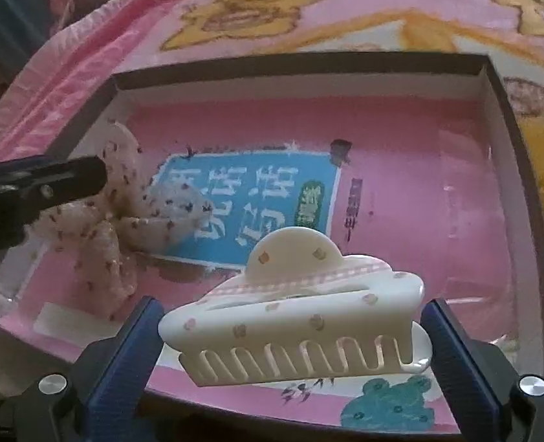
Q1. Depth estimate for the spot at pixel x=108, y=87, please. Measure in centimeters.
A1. 30.8cm

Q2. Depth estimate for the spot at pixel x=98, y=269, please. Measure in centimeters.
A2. 19.6cm

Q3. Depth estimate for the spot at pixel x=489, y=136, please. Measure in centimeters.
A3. 21.7cm

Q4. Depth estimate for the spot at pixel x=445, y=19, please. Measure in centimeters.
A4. 32.8cm

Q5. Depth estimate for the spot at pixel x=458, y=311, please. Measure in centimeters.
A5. 16.2cm

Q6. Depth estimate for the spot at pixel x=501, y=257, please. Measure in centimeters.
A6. 17.0cm

